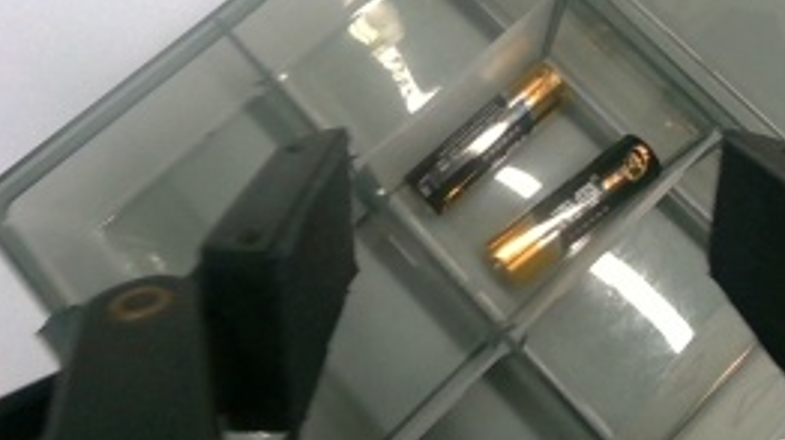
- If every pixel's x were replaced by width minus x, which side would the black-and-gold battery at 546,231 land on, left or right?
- Left
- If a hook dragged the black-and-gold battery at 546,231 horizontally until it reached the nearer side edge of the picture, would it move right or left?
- Right
